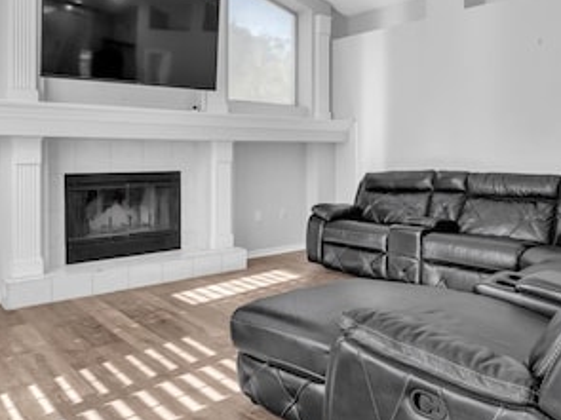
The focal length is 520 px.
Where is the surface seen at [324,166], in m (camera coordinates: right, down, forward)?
(0.55, -0.55, 6.33)

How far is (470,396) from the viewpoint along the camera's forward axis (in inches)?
54.8

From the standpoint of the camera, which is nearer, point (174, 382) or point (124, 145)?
point (174, 382)

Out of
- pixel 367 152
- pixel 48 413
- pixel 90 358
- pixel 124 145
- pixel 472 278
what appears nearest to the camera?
pixel 48 413

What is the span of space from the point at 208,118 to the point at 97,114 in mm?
1003

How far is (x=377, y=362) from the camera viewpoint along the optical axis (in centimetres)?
160

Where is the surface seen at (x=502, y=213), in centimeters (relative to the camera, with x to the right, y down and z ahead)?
(185, 2, 427)

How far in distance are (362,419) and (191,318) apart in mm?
2159

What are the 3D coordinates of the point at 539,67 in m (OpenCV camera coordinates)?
(2.24, -1.24, 4.33)

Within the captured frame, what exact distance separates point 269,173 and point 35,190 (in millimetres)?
2617

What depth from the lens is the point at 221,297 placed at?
13.6 feet

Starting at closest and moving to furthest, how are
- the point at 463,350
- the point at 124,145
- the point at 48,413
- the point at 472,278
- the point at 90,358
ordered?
the point at 463,350 < the point at 48,413 < the point at 90,358 < the point at 472,278 < the point at 124,145

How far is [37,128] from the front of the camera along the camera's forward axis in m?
3.87

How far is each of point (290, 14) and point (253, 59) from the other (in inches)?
34.9

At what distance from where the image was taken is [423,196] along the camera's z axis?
191 inches

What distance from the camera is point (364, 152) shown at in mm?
6032

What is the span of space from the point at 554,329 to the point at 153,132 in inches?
145

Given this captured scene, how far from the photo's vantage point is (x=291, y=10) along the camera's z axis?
608 centimetres

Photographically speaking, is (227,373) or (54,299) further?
(54,299)

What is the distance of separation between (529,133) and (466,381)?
369 centimetres

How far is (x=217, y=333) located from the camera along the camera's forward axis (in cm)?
334

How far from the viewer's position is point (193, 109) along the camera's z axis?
494 cm

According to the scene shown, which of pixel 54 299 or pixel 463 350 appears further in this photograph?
pixel 54 299
